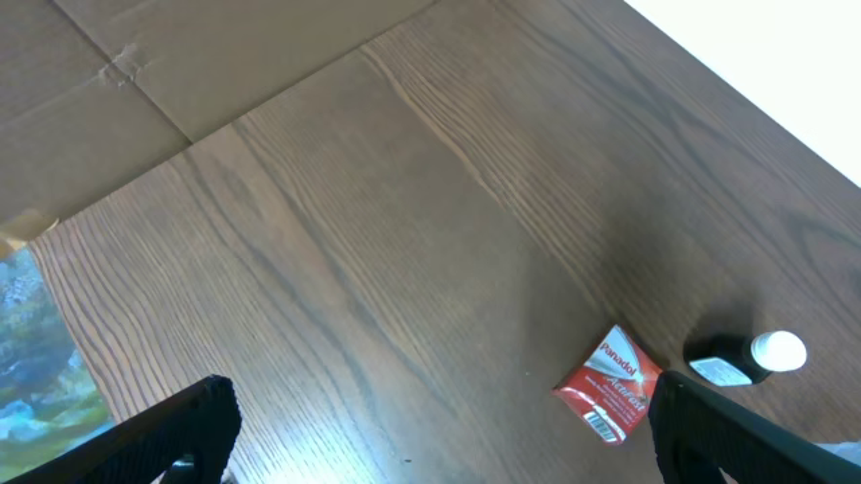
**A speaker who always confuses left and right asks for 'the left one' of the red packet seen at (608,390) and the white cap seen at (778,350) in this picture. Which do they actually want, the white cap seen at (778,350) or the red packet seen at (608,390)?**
the white cap

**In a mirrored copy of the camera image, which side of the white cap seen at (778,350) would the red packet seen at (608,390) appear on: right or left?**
right

